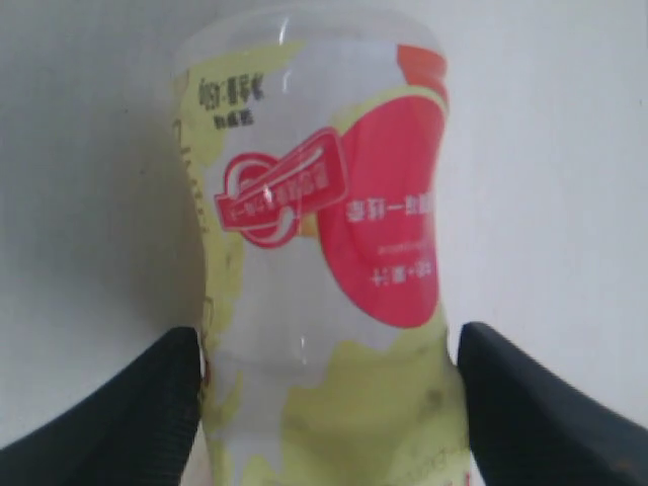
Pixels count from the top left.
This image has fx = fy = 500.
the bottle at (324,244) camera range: 0.095 m
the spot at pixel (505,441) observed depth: 0.094 m
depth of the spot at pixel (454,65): 0.199 m
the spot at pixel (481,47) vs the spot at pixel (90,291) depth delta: 0.089 m
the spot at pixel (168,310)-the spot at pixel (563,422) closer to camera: the spot at pixel (563,422)
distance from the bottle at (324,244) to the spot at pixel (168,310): 0.057 m
